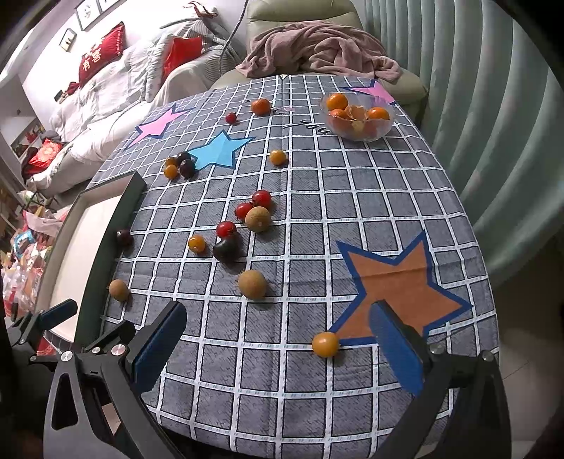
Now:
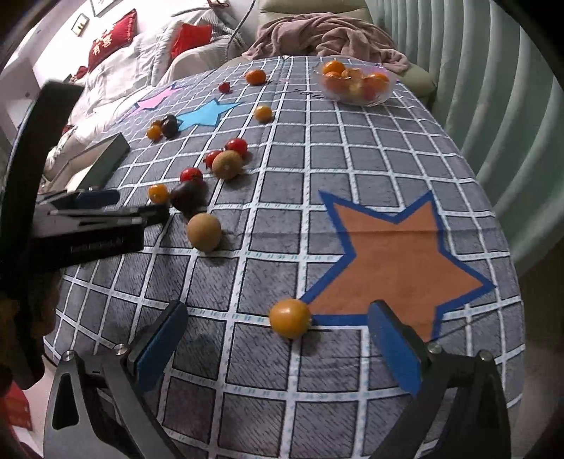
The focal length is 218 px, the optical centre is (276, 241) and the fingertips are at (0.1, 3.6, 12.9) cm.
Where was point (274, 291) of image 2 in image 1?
[311, 325]
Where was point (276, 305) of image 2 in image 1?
[316, 337]
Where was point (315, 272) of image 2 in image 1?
[339, 309]
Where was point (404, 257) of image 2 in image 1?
[401, 291]
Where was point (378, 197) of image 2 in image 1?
[382, 242]
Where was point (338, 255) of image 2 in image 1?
[354, 295]
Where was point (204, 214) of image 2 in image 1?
[248, 267]
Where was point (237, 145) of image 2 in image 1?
[263, 199]
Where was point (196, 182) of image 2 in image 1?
[233, 237]
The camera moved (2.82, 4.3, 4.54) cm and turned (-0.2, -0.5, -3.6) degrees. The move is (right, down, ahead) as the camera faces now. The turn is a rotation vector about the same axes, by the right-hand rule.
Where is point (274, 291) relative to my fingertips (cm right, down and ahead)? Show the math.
In image 1: (311, 325)
Lens distortion: too large to triangulate
Depth: about 12.9 cm
Right of the camera = (x - centre x) * depth / focal length = (274 - 276) * 12.9 / 218 = -0.1 cm
Down from the camera = (y - centre y) * depth / focal length = (291 - 241) * 12.9 / 218 = 3.0 cm
From the fingertips = (right, down, depth) - fingertips = (-0.1, 3.0, 12.9) - (0.1, 3.6, 12.9) = (-0.2, -0.6, 0.0) cm
Between the fingers? yes
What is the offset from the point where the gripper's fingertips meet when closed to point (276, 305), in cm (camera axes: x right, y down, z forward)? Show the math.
In image 1: (316, 337)
Lens distortion: too large to triangulate
Depth: about 11.1 cm
Right of the camera = (x - centre x) * depth / focal length = (276 - 276) * 11.1 / 218 = 0.0 cm
Down from the camera = (y - centre y) * depth / focal length = (305 - 241) * 11.1 / 218 = 3.3 cm
From the fingertips = (right, down, depth) - fingertips = (0.0, 3.3, 11.1) - (0.1, 3.6, 12.9) = (-0.1, -0.3, -1.8) cm
Between the fingers? yes
